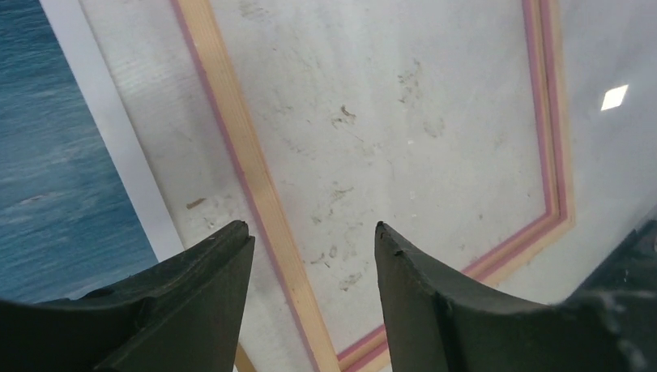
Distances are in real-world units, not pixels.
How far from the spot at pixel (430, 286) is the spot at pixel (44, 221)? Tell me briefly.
Just about 0.207 m.
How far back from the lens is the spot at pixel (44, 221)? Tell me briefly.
Somewhere near 0.185 m.
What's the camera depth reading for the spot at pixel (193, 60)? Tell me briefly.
I'd estimate 0.212 m.
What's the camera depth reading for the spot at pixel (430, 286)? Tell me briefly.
0.079 m from the camera.
